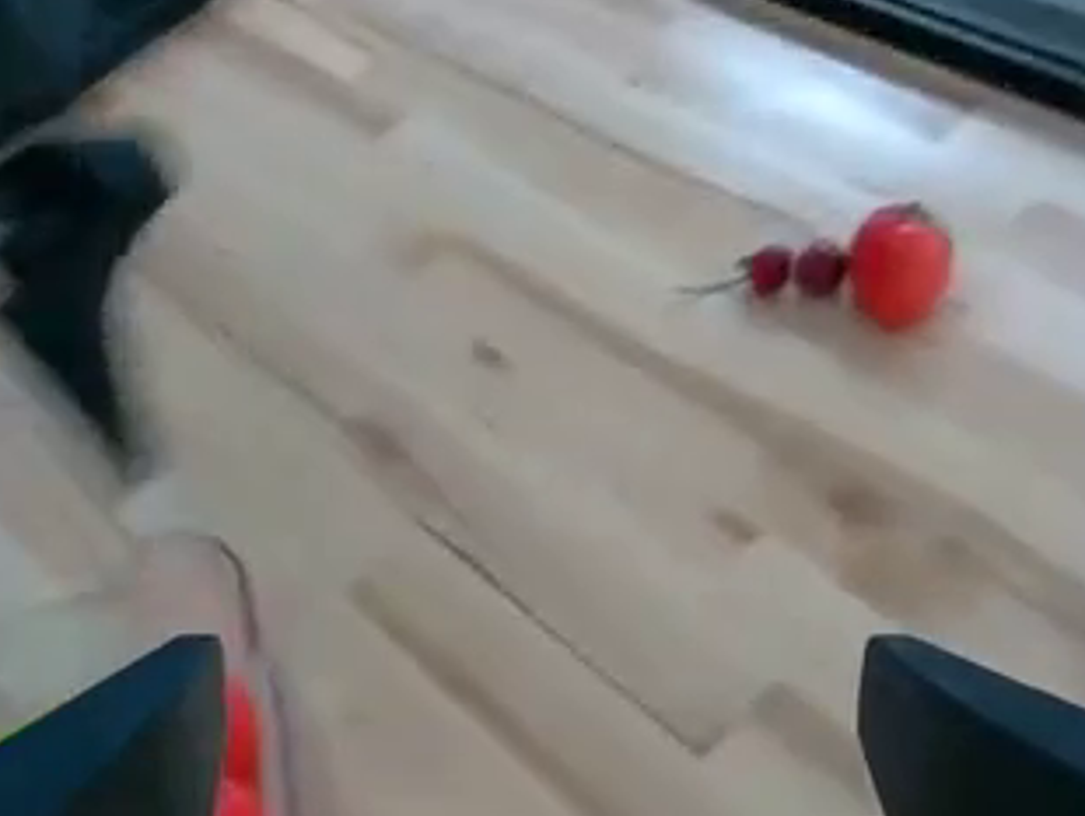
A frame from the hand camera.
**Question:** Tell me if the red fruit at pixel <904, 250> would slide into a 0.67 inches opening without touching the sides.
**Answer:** no

